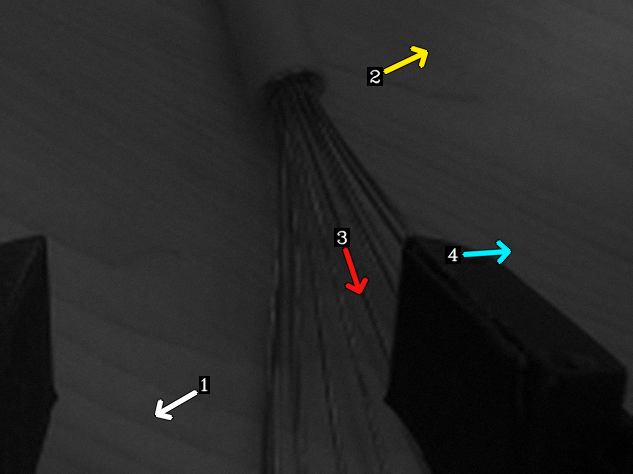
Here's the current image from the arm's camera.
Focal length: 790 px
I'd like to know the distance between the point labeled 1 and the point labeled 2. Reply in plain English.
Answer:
It's about 14.4 cm.
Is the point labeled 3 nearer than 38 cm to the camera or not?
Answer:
Yes.
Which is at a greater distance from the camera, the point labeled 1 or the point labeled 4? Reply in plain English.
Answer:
The point labeled 4.
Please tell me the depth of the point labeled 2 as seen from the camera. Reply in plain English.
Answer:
Depth: 26.0 cm.
